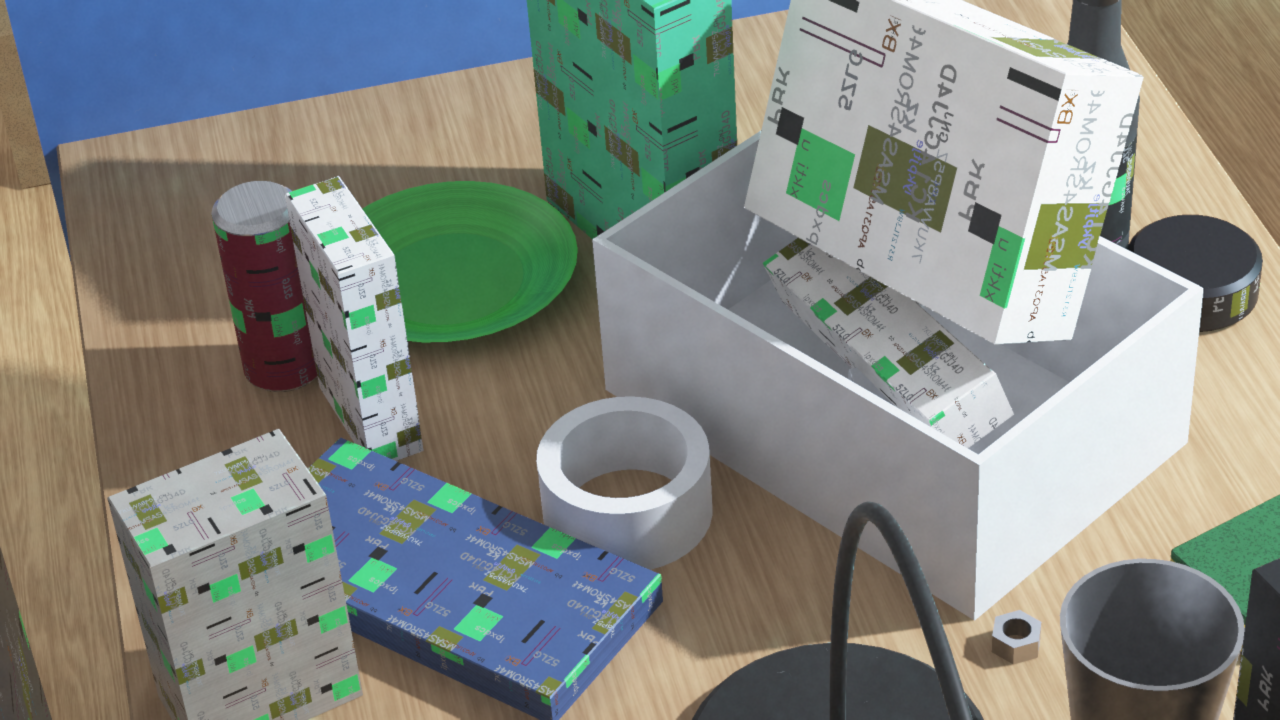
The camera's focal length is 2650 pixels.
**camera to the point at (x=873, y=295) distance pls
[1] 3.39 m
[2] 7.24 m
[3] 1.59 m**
3

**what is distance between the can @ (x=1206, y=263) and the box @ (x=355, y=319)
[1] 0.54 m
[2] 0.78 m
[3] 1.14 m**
1

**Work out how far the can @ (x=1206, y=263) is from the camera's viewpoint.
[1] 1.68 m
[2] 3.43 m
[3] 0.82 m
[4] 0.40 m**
1

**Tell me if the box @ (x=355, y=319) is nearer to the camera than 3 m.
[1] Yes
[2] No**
1

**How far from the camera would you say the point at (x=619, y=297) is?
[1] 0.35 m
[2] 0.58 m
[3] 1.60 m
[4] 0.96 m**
3

